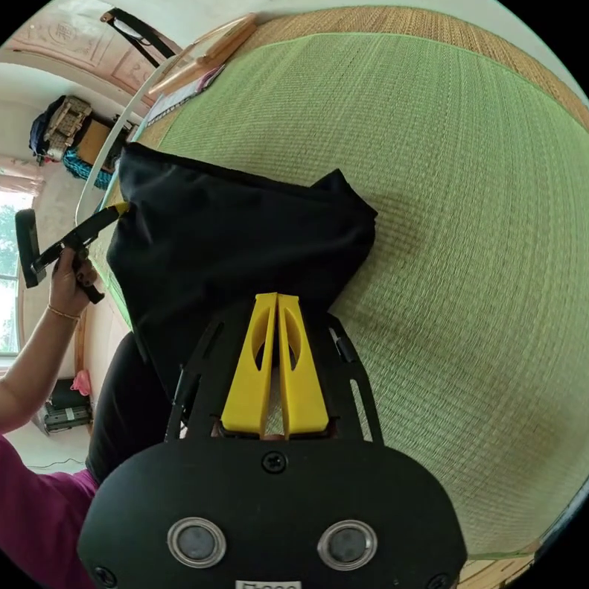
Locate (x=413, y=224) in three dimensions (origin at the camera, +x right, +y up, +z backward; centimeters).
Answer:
(14.4, 8.4, -22.5)

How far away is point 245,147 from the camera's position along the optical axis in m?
0.347

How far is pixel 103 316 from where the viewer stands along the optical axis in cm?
221.2

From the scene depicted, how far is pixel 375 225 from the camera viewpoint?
0.244 meters

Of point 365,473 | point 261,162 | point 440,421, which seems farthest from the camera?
point 261,162

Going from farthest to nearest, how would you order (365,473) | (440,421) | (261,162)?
(261,162)
(440,421)
(365,473)

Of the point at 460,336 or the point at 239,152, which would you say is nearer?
the point at 460,336

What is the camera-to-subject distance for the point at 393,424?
19.9 cm

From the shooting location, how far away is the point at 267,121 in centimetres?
33.3

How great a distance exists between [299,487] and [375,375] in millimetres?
208

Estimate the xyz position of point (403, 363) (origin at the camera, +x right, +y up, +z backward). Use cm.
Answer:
(12.3, -7.6, -21.2)

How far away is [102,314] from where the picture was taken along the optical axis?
88.19 inches

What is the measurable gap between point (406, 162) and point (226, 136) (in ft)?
1.222

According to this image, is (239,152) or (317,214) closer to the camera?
(317,214)

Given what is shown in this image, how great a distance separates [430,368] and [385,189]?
22.1 cm

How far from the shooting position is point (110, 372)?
369 mm

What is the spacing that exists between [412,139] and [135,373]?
67.4 centimetres

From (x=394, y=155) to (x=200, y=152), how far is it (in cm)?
42.4

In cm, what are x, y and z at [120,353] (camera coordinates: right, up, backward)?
(-42.8, -14.3, -39.4)

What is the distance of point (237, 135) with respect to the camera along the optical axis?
36.2 cm

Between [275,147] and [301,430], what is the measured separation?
1.314ft

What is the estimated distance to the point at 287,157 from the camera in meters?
0.306
